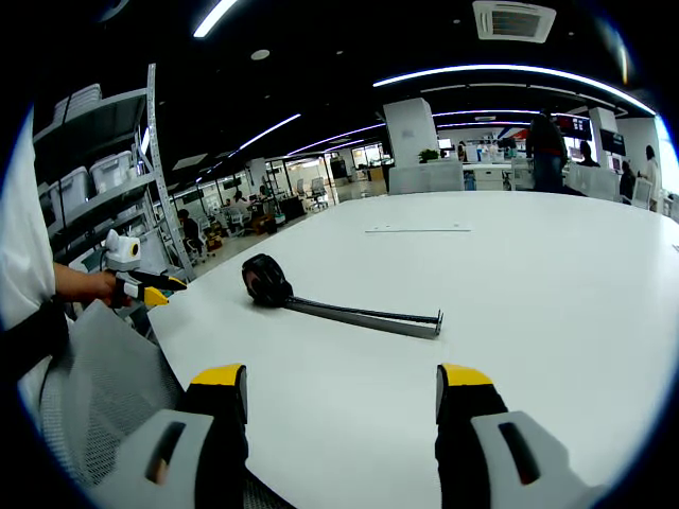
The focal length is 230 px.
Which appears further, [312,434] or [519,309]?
[519,309]

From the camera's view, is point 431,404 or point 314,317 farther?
point 314,317

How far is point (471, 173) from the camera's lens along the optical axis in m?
2.729

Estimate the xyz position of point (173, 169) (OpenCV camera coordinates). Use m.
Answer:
(-4.080, -2.226, 3.890)

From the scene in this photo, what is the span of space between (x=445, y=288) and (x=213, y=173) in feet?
20.105

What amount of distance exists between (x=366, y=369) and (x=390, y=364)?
0.025 meters

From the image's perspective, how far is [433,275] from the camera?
341mm

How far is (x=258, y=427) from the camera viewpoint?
0.157 m

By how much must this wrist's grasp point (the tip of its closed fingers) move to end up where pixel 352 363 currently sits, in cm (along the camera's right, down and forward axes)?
(0.6, 4.5, 9.4)

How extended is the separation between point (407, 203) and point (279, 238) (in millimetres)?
533

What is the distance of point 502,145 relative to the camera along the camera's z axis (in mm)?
4141

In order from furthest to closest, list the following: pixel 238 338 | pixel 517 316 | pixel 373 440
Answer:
pixel 238 338 > pixel 517 316 > pixel 373 440

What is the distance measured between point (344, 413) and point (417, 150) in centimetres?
531.8

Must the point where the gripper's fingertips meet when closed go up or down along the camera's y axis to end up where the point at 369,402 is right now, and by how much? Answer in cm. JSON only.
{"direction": "down", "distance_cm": 6.3}

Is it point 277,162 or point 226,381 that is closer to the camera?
point 226,381

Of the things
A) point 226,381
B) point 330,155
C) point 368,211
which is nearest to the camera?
point 226,381

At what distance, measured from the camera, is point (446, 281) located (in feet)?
1.030

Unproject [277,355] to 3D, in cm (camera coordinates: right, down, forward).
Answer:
(-8.2, 11.6, 25.2)

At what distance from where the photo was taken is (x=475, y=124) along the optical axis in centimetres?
458.2

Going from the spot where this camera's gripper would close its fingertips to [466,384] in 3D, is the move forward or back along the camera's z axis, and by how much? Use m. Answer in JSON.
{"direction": "back", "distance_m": 0.020}

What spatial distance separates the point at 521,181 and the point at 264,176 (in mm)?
5397

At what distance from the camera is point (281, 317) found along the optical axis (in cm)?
32.9

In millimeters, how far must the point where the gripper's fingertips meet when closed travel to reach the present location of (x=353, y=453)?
86

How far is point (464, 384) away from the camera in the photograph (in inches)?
4.19

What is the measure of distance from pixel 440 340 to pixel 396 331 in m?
0.054

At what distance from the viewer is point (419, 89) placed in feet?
11.792

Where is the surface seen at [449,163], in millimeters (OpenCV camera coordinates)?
(540, -500, 976)
